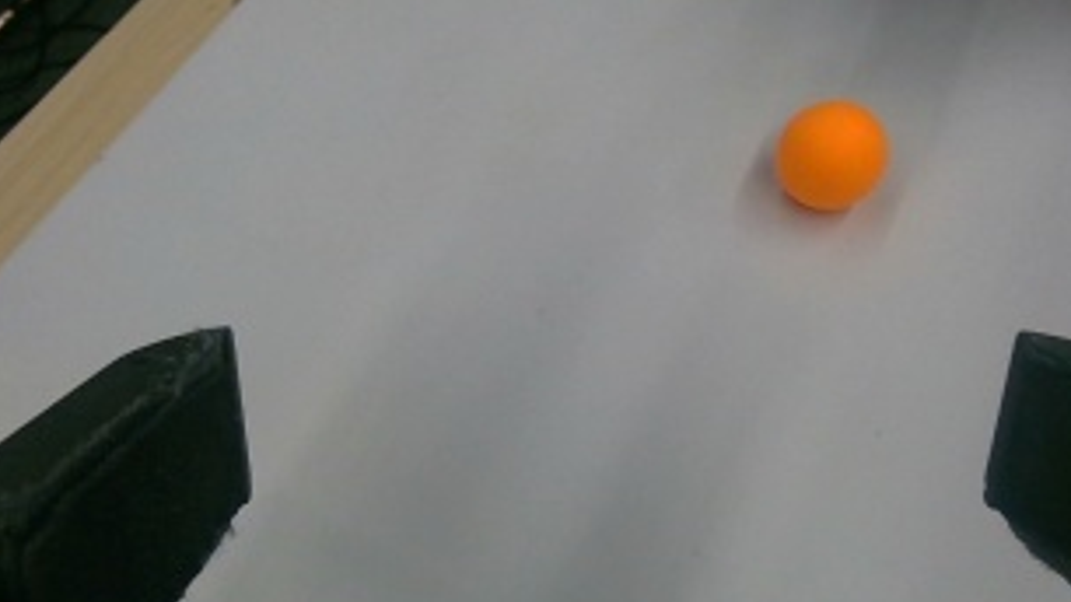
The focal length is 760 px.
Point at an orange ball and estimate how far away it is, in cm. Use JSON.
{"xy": [834, 145], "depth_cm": 27.1}
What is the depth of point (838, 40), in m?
0.341
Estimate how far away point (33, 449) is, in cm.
6.1
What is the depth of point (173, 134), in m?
0.374
